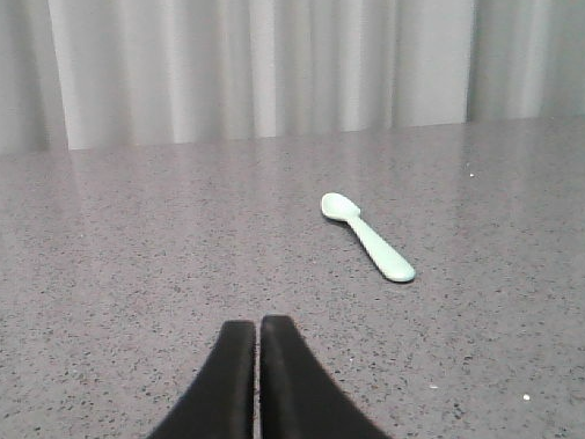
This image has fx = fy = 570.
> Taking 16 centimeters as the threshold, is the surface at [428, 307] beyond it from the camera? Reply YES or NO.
YES
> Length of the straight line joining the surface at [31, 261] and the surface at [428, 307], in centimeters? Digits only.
30.6
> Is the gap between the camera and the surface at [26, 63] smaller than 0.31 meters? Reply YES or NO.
NO
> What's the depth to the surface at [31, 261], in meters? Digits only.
0.452
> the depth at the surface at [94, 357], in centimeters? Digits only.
33.0
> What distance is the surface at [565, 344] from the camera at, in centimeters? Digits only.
33.9
